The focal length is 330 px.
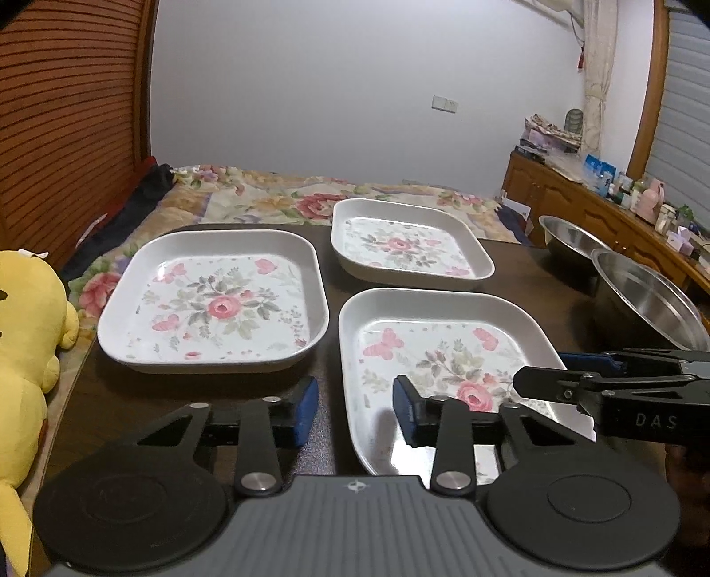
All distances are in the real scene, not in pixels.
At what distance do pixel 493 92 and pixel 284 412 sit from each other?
7.486 feet

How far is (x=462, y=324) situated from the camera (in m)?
0.229

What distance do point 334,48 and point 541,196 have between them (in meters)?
1.475

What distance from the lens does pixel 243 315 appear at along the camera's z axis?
0.690 feet

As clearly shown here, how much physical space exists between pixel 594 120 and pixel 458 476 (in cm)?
232.6

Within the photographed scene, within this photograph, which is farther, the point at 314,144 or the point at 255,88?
the point at 314,144

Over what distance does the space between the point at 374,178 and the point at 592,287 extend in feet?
5.982

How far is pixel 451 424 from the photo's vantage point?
0.085 m

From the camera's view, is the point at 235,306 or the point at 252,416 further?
the point at 235,306

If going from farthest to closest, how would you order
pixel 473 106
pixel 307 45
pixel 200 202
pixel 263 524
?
1. pixel 473 106
2. pixel 307 45
3. pixel 200 202
4. pixel 263 524

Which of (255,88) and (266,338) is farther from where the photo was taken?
(255,88)

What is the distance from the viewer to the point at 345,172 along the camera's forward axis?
191.5cm

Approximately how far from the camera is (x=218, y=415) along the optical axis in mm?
91

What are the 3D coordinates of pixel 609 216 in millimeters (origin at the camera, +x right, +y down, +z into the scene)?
(1172, -435, 1191)

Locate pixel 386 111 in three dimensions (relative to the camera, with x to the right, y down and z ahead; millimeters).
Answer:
(156, -1167, 1705)

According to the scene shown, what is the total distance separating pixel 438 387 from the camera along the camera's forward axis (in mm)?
182

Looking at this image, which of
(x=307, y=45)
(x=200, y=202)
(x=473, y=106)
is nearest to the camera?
(x=200, y=202)

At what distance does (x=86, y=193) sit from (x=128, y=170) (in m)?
0.260

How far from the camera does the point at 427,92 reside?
1653 mm

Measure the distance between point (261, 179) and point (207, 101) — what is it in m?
0.899

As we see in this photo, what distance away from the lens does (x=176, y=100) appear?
141.2 centimetres

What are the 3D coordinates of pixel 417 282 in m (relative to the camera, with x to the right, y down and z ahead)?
(0.045, -0.021, 0.257)

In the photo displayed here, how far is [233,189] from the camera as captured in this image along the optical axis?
39.72 inches
